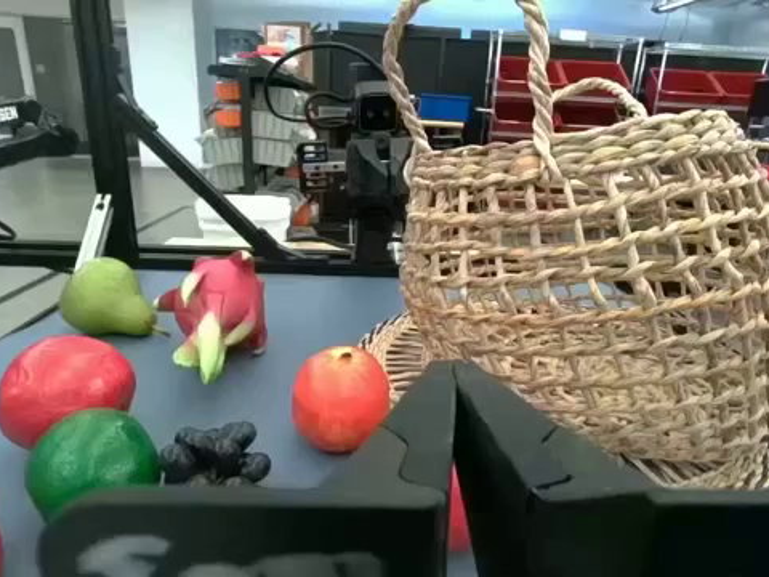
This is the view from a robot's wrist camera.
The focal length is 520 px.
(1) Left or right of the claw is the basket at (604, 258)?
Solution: Right for the basket at (604, 258).
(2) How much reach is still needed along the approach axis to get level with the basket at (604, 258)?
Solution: It's 19.3 cm.
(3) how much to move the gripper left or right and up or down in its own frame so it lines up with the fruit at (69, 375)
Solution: Aligning the claw with the fruit at (69, 375) in the gripper's own frame takes 22.5 cm to the left and 11.4 cm down.
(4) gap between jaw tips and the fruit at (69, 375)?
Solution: My estimate: 32.1 cm.
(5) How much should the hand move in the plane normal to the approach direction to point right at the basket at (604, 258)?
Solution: Go 10.9 cm to the right and 3.2 cm down.
